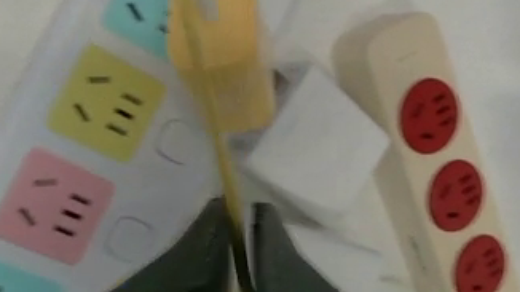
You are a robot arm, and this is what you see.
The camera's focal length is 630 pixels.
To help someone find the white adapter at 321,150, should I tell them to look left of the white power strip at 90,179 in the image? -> No
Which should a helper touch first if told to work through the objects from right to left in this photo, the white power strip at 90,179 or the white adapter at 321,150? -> The white adapter
